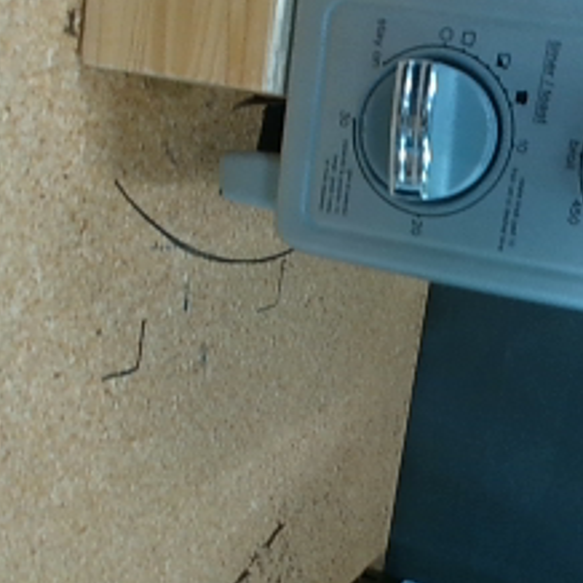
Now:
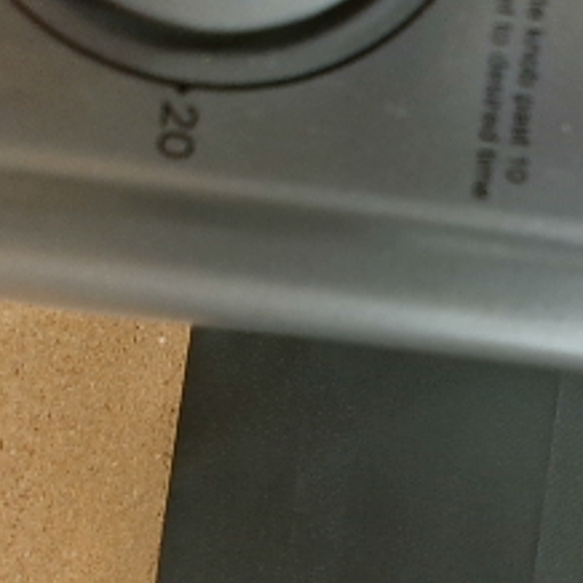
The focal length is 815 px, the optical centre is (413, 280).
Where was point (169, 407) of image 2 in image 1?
[422, 293]
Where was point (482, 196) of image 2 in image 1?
[501, 249]
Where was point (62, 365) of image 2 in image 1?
hidden
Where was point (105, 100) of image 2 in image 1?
[398, 218]
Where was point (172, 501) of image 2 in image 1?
[422, 357]
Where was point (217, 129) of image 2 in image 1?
[427, 227]
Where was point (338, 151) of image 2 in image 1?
[460, 234]
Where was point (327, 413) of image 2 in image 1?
[531, 306]
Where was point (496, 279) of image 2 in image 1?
[504, 274]
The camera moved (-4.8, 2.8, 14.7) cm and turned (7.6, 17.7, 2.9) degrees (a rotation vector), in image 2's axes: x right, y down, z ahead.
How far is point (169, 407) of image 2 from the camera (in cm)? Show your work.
Match in image 1: (422, 293)
Lens distortion: small
Without the rotation = (422, 293) rotated by (-7.6, -17.7, -2.9) degrees = (165, 412)
Parallax in y = 412 − 407 = 5 px, too small to triangulate
Estimated depth ≈ 41.7 cm
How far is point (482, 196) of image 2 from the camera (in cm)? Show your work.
Match in image 1: (501, 249)
Lens distortion: small
Without the rotation = (501, 249) rotated by (-7.6, -17.7, -2.9) degrees = (247, 361)
Parallax in x = 247 − 482 = -235 px
Pixels from centre = 247 − 413 = -166 px
Depth = (focal length × move right − pixels from centre × move ahead) / parallax = (815 × (-4.8) − (-166) × 14.7) / (-235) = (-3912 − (-2440.2)) / (-235) = -1471.8 / (-235) = 6.3 cm
